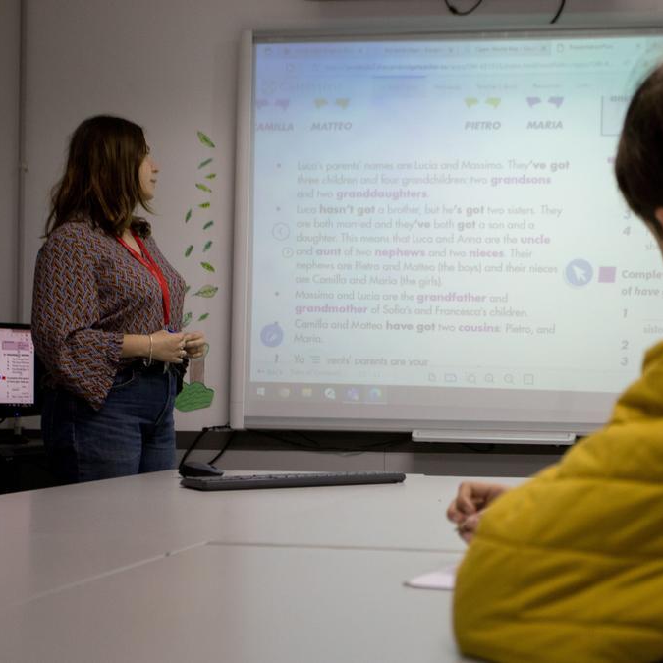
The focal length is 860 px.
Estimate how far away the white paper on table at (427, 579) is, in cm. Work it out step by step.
Endpoints: (404, 585), (456, 572)
Physical size ≈ 5.8 cm
Apparent size = √((456 - 404)² + (585 - 572)²) = 54 px
Distance from the camera = focal length · physical size / apparent size = 860 · 5.8 / 54 = 92.4 cm
